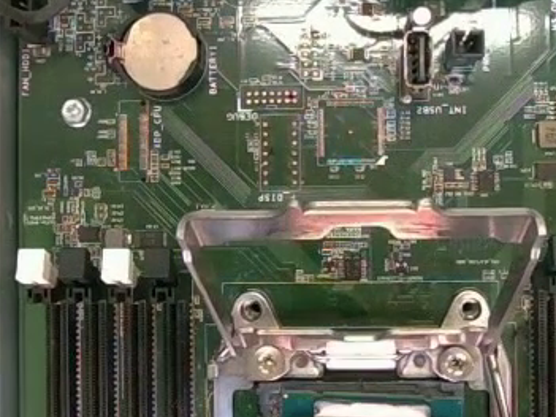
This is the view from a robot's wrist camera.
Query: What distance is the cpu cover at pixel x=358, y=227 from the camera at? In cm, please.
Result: Close to 16.0 cm.
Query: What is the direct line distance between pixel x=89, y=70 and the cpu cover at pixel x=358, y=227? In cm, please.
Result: Around 8.2 cm, point to point.
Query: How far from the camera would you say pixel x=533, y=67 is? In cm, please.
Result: Estimated at 15.8 cm.
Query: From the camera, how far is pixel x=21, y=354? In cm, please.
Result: Approximately 16.8 cm.
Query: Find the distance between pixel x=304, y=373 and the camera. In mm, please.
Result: Looks like 156 mm.
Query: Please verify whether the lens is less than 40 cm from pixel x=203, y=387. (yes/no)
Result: Yes.
